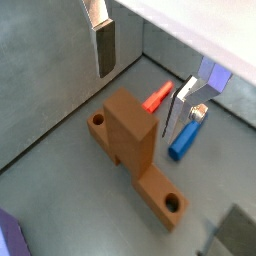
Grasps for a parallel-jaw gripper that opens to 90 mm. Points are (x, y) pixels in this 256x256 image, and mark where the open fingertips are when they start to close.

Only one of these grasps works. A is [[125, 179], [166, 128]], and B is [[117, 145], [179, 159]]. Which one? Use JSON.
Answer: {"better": "A", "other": "finger_hits_object"}

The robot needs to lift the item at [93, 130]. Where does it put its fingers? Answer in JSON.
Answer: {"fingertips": [[96, 148], [151, 111]]}

